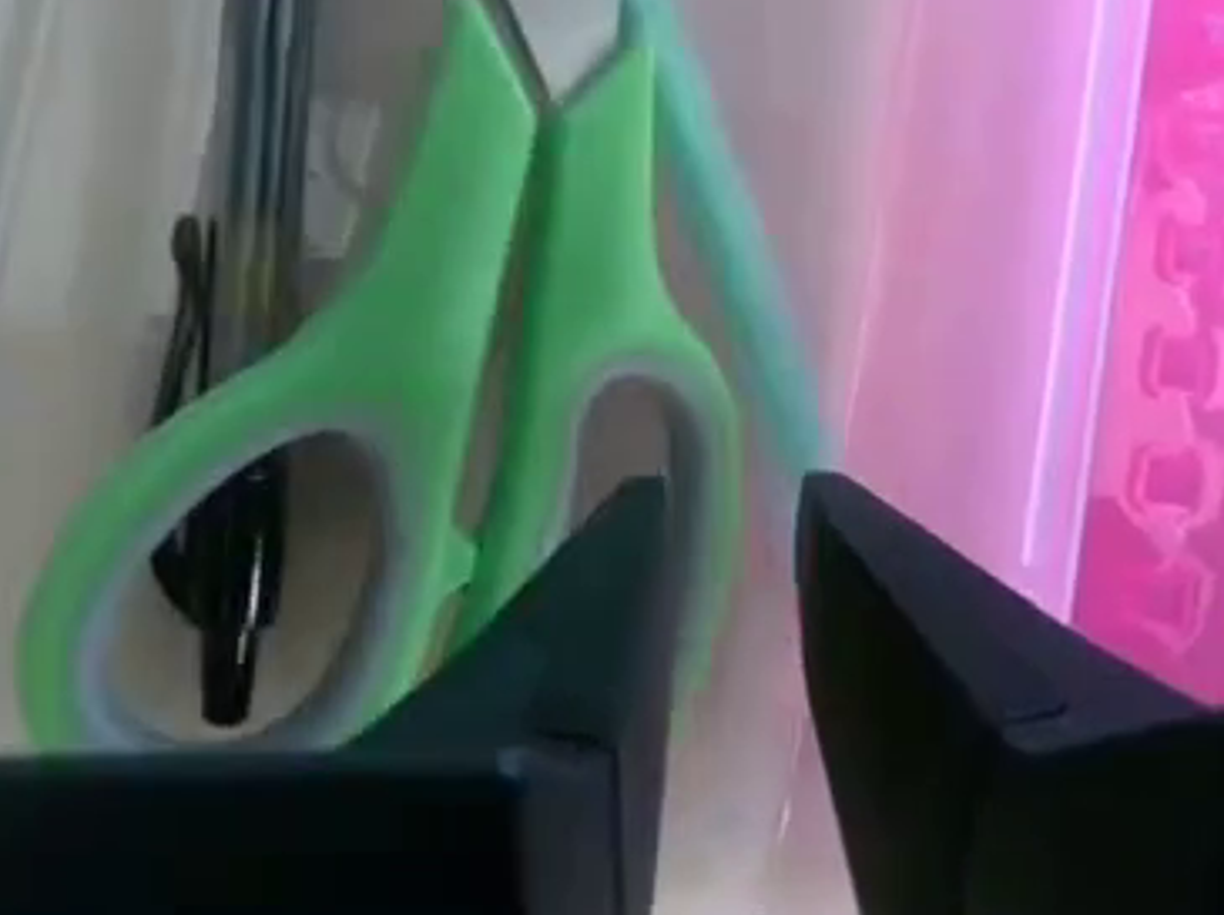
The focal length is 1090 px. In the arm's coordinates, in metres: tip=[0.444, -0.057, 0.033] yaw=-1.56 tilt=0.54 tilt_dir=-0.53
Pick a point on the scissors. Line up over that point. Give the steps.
Scissors: pixel (410, 437)
Spot straight below the gripper: (643, 499)
Offset right in the picture ≈ -0.031 m
Offset up in the picture ≈ 0.007 m
Picture right, in the arm's axes = (cos(yaw), sin(yaw)) = (cos(-1.56), sin(-1.56)) = (0.011, -1.000)
Picture up, in the arm's axes = (-sin(yaw), cos(yaw)) = (1.000, 0.011)
Move = offset right * picture right + offset up * picture up = -0.031 * (0.011, -1.000) + 0.007 * (1.000, 0.011) = (0.007, 0.031) m
Target = tip + move = (0.444, -0.057) + (0.007, 0.031) = (0.451, -0.026) m
Length of the move = sqrt(0.007^2 + 0.031^2) = 0.032 m
Lined up to begin with (within 0.02 m)? 0.032 >= 0.02, so no
